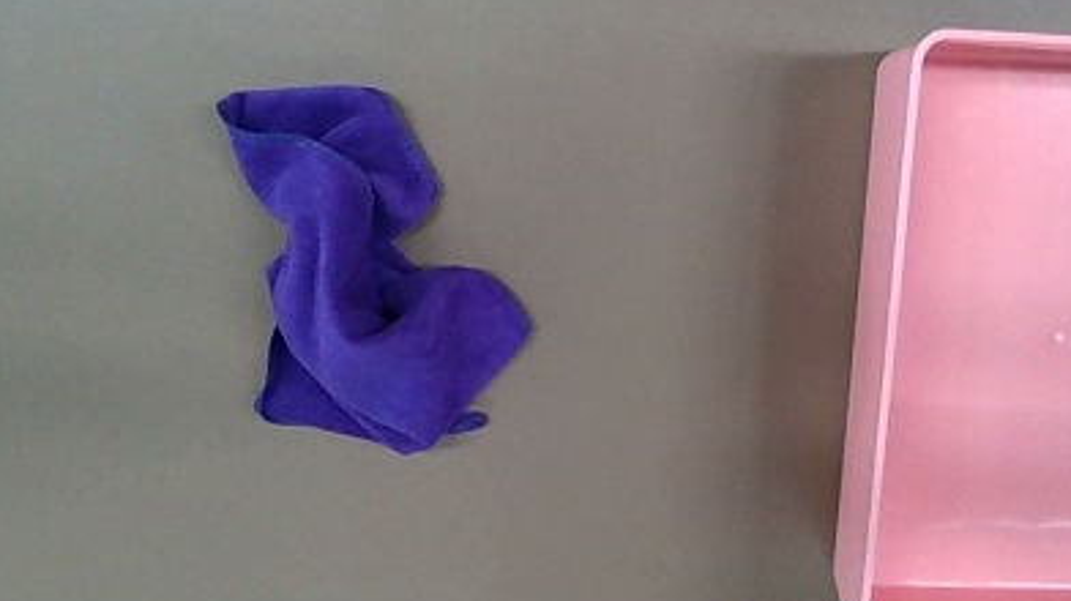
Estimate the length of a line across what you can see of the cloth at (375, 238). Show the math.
True size ≈ 19.1 cm
Edge pixels: (356, 88), (403, 451)
Apparent size = √((403 − 356)² + (451 − 88)²) = 366 px
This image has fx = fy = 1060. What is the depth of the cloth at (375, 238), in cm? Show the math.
Depth = focal length × true size / apparent size = 1060 × 19.1 / 366 = 55.3 cm
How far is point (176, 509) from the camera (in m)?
0.595
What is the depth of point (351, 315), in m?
0.511
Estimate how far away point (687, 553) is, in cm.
60.4
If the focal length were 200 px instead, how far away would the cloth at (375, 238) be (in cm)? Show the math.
Depth = focal length × true size / apparent size = 200 × 19.1 / 366 = 10.4 cm
